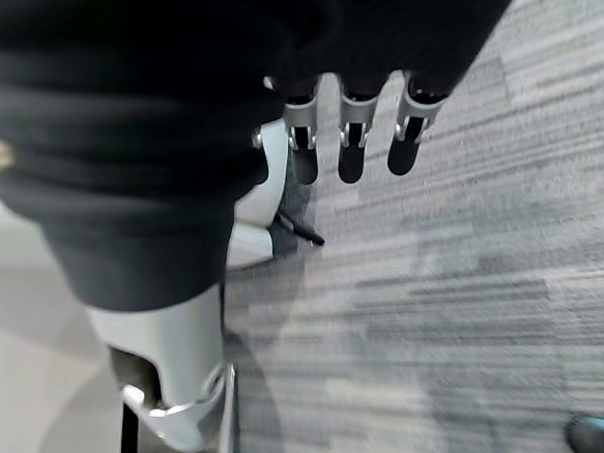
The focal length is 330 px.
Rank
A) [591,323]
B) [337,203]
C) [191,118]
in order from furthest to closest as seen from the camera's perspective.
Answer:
[337,203] → [591,323] → [191,118]

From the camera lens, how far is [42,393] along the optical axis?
75.3 centimetres

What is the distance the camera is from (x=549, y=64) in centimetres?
58.2

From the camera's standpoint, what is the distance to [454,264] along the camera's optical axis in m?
0.587

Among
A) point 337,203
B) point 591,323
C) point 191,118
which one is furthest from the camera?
point 337,203

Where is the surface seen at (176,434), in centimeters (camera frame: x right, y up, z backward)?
(-3.8, -6.4, -9.5)

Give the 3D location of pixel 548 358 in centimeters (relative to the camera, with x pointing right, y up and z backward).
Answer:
(36.8, -19.7, -48.6)

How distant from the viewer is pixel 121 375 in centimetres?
8.0

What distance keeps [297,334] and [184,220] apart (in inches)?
28.02

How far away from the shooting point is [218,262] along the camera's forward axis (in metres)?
0.075

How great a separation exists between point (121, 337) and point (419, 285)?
1.985ft

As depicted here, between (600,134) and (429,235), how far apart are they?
11.44 inches

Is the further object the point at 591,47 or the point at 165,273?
the point at 591,47

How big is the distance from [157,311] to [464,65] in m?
0.086

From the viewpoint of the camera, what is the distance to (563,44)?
1.895 ft

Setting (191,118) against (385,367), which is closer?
(191,118)

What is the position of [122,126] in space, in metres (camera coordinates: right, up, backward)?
(-0.029, 0.016, -0.052)

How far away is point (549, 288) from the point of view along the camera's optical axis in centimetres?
50.8

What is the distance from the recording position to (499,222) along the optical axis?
1.854 feet

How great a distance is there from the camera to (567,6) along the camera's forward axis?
23.08 inches

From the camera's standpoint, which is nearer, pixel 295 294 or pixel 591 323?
pixel 591 323

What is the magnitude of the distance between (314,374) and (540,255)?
470 mm

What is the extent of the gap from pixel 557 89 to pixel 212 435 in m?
0.715
